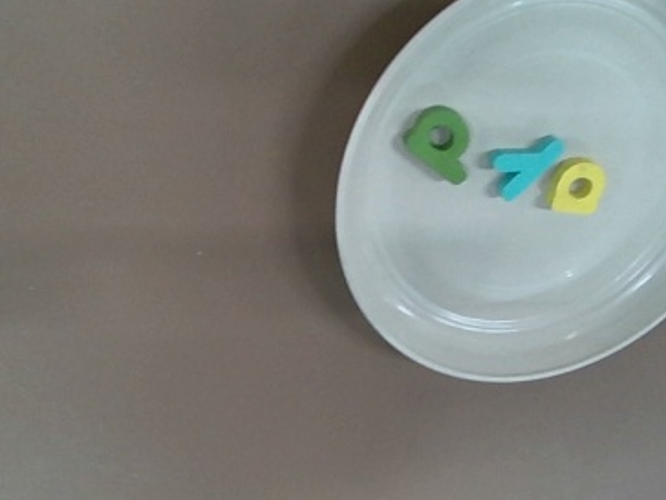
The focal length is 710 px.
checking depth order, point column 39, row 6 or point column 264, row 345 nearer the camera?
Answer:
point column 39, row 6
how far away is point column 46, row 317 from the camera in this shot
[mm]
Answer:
~325 mm
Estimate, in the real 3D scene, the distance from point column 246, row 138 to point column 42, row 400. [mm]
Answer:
~166 mm
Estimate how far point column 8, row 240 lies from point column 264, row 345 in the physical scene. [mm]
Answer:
~124 mm
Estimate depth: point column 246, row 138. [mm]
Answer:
~301 mm
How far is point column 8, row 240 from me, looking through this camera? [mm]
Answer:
~306 mm
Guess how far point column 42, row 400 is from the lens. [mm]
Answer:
~345 mm
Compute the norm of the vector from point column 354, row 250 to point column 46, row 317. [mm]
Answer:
~144 mm
